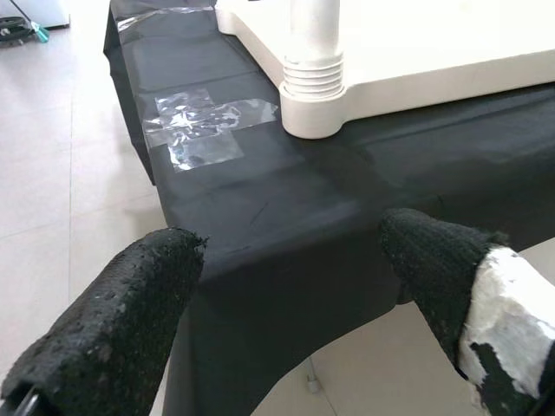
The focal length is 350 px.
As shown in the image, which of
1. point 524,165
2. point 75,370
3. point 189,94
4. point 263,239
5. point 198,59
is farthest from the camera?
point 198,59

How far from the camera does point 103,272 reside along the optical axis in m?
0.071

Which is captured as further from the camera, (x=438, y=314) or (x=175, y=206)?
(x=175, y=206)

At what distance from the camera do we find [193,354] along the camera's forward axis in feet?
0.671

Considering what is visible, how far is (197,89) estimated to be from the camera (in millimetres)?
364

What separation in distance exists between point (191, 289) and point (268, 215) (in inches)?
4.68

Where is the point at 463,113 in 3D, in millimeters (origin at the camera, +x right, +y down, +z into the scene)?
(154, -80, 296)

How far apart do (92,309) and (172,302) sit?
0.90 inches

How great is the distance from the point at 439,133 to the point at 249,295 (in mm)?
193

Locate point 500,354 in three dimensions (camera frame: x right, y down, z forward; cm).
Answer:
(3.9, 2.6, 6.2)

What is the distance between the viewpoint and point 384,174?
238 mm

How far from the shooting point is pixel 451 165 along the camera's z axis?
0.243m

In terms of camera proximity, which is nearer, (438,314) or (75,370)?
(75,370)

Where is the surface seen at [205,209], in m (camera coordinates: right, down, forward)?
(-0.048, 0.000, 0.223)

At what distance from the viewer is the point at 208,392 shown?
225 mm

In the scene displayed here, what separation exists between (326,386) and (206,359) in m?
0.685

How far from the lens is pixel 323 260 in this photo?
0.675ft

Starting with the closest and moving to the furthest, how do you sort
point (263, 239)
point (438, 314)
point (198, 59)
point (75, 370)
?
point (75, 370), point (438, 314), point (263, 239), point (198, 59)

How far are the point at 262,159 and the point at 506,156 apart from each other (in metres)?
0.173

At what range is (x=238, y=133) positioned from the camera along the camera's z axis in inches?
11.47

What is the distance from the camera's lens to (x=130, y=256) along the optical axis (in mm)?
75

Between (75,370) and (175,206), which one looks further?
(175,206)

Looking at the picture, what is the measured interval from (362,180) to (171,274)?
17.5 cm
